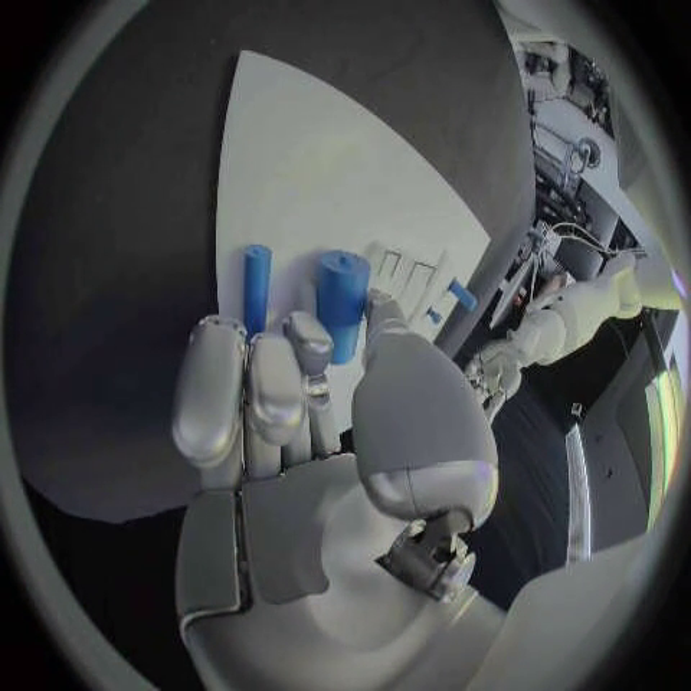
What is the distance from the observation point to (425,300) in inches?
9.21

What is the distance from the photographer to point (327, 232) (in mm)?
117

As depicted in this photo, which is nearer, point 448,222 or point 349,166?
point 349,166

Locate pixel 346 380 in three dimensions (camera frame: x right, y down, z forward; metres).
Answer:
(0.008, 0.037, 0.244)

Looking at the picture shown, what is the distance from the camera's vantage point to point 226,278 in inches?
3.77

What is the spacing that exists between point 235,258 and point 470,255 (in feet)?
1.02

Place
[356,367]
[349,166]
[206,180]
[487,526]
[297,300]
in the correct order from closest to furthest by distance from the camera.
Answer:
[206,180] → [349,166] → [297,300] → [356,367] → [487,526]

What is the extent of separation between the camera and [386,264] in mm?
149

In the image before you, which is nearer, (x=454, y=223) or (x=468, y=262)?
(x=454, y=223)

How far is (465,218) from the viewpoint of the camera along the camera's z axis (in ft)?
0.62

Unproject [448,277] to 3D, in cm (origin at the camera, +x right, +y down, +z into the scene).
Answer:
(15.1, -7.5, 23.9)

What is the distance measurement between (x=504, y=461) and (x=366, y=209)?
5.079ft

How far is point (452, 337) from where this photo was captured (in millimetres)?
479

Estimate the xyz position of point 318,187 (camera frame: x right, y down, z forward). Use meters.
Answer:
(-0.012, -0.071, 0.096)

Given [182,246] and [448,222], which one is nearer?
[182,246]

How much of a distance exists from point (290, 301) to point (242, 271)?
0.04 m

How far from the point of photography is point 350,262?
4.58 inches

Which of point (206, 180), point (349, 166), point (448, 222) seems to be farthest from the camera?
point (448, 222)

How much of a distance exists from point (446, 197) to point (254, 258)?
0.601 ft

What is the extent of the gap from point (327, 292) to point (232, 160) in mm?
79

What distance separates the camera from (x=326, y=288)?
0.12 m

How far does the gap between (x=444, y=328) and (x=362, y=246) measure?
31.5 centimetres

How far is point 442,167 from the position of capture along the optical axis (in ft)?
0.43
